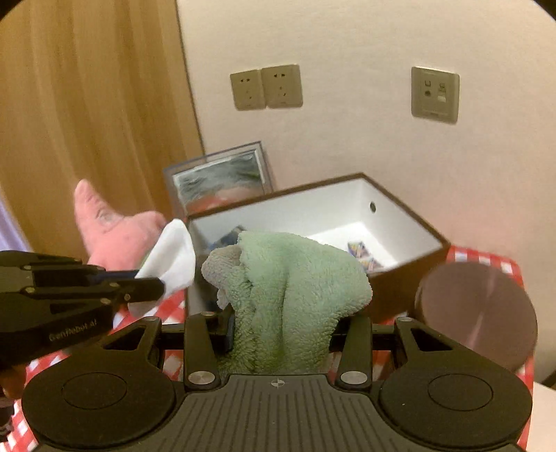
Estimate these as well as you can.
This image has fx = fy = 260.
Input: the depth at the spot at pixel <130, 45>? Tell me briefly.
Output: Depth: 37.6 cm.
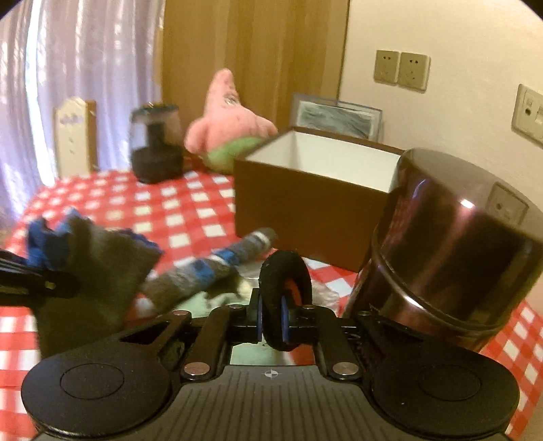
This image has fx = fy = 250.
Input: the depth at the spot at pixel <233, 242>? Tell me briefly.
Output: Depth: 35.3 cm.
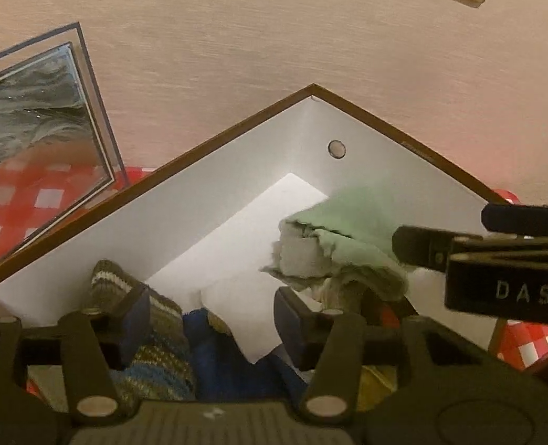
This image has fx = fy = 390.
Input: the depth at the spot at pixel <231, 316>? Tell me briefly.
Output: Depth: 28.1 cm.
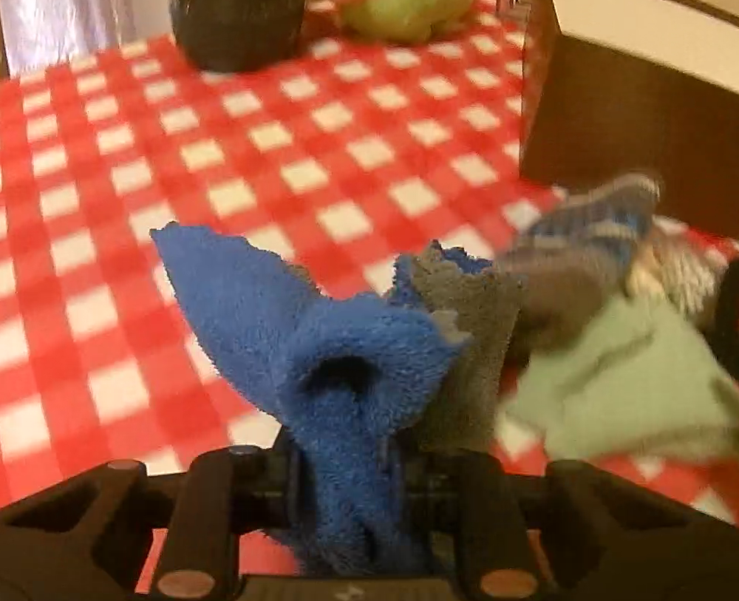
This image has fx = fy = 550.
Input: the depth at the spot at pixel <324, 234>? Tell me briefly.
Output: Depth: 33.4 cm.
